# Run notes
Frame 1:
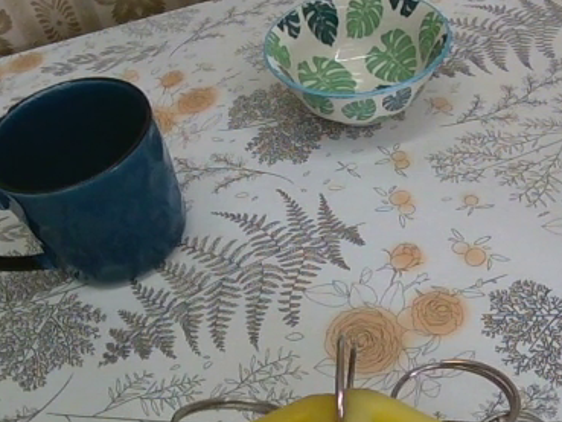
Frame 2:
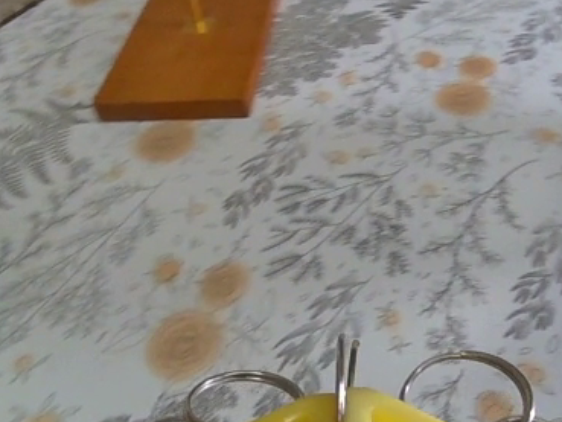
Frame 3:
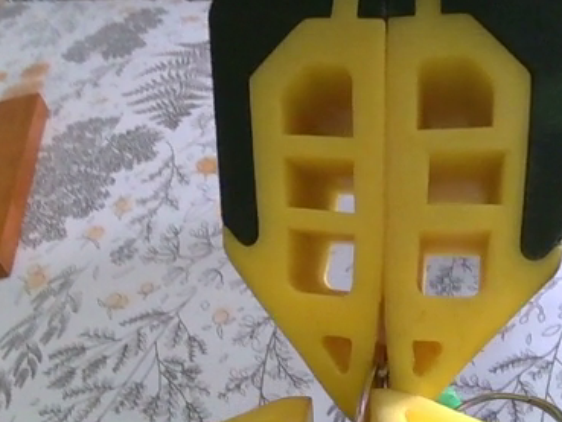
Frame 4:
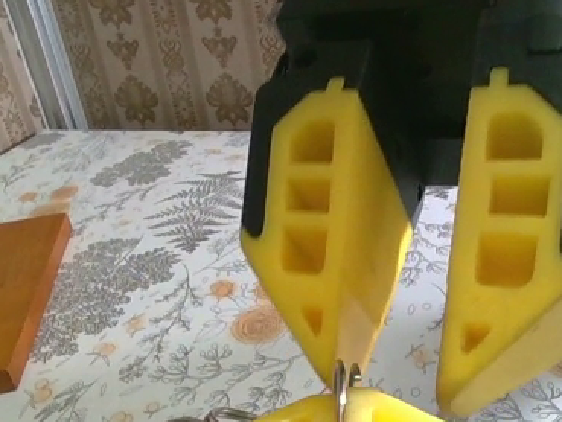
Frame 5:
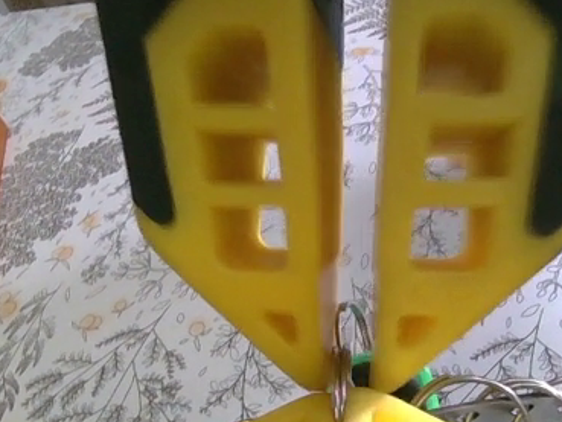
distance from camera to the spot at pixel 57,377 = 33.0cm.
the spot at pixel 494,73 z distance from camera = 7.0cm.
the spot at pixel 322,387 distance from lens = 9.1cm.
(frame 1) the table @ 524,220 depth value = 33.6cm.
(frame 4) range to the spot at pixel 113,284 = 48.3cm.
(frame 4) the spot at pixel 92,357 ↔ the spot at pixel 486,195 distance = 35.6cm.
